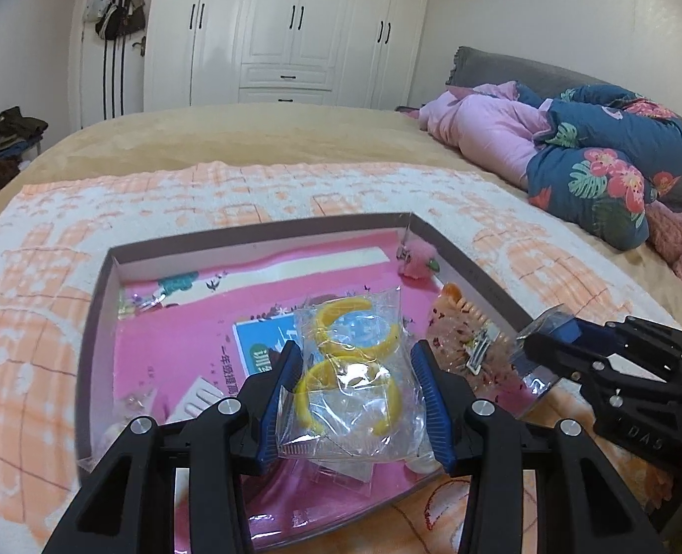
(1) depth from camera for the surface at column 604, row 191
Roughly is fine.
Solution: 0.45 m
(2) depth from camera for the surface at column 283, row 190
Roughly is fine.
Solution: 0.39 m
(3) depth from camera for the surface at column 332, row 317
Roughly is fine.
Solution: 0.13 m
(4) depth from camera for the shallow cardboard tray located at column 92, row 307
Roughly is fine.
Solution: 0.15 m
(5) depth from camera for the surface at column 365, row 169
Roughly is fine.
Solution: 0.54 m
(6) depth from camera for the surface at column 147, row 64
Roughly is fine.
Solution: 1.55 m
